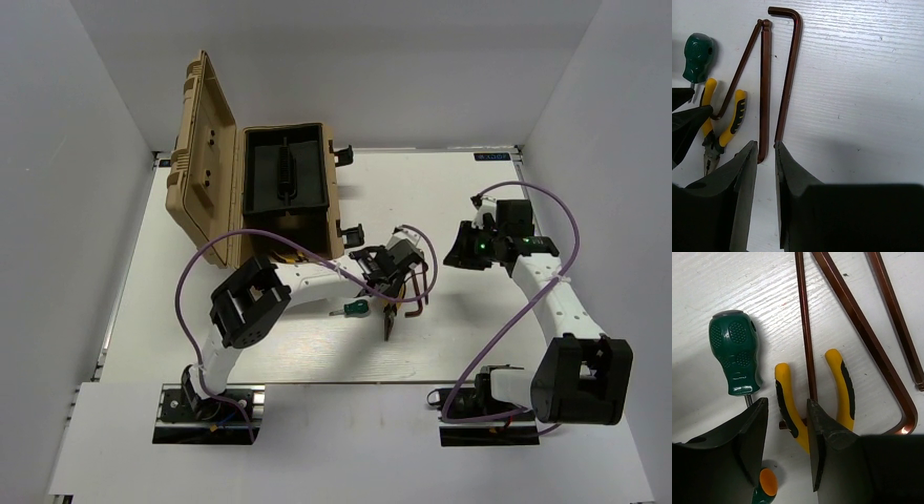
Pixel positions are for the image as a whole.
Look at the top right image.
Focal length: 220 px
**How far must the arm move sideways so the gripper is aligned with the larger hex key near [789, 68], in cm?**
The arm's lateral step to align the jaws with the larger hex key near [789, 68] is 2.1 cm to the right.

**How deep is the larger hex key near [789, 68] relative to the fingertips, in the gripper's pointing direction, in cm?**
Along the tool axis, the larger hex key near [789, 68] sits beyond the tool tip by 11.7 cm.

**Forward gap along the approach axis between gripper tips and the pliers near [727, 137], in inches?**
The forward offset of the pliers near [727, 137] from the gripper's fingertips along the gripper's axis is 3.3 in.

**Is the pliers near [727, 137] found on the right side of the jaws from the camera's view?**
No

